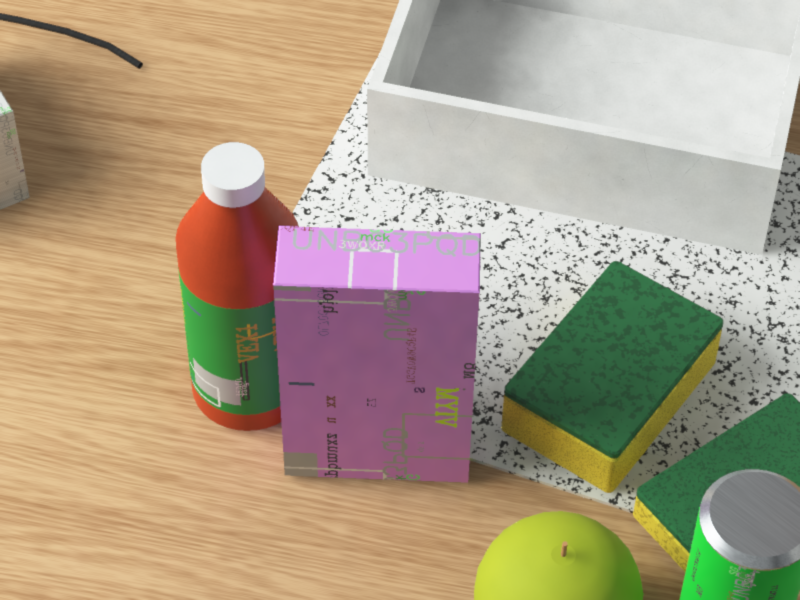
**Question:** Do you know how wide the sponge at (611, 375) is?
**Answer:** Close to 3.1 inches.

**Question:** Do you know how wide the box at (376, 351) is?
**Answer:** Close to 3.8 inches.

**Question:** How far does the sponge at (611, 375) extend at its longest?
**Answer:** 4.5 inches or so.

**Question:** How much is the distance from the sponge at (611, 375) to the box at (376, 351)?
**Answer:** Straight line: 5.8 inches.

